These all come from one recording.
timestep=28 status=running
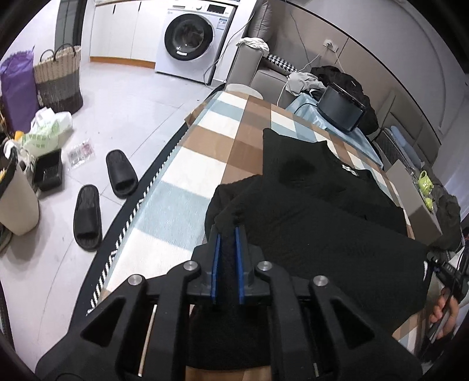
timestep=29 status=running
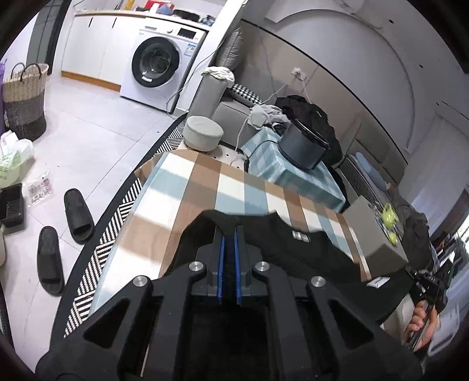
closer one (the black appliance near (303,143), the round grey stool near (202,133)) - The black appliance
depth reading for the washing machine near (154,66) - 1.439 m
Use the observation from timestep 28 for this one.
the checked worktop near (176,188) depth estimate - 0.223 m
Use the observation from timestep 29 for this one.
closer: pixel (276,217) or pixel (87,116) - Pixel (276,217)
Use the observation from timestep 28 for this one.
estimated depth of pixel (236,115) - 0.390 m
